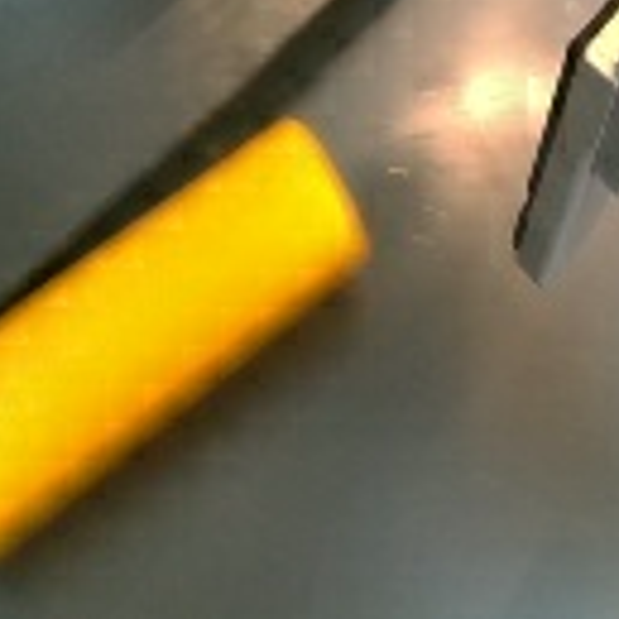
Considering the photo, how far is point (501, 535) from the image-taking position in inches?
6.32

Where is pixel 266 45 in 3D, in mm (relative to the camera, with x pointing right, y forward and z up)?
(-12, 204, 55)

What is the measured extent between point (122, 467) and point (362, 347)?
0.058m

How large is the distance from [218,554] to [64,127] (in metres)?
0.086

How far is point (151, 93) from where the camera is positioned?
193 mm

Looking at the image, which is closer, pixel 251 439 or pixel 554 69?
pixel 251 439

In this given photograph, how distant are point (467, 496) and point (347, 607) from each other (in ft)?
0.101

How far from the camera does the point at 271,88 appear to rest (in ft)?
0.692

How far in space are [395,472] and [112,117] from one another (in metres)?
0.096

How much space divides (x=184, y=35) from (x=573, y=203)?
115mm

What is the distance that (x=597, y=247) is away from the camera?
18.4cm

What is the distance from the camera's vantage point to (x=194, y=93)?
0.197 m

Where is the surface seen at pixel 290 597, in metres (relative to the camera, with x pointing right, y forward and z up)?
(-0.004, 0.160, -0.044)

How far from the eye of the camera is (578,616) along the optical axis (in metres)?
0.153

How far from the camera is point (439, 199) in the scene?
194mm

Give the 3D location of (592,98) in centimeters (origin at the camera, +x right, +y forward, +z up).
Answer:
(4.0, 10.5, 2.3)

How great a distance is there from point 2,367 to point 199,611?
56mm

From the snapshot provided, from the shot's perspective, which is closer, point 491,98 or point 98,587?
point 98,587

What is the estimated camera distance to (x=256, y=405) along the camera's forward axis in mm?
177

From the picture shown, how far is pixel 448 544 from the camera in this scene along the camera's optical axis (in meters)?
0.161

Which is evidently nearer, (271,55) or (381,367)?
(381,367)

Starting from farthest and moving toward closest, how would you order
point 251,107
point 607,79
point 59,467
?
point 251,107, point 59,467, point 607,79

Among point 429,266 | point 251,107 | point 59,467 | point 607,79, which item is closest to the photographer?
point 607,79
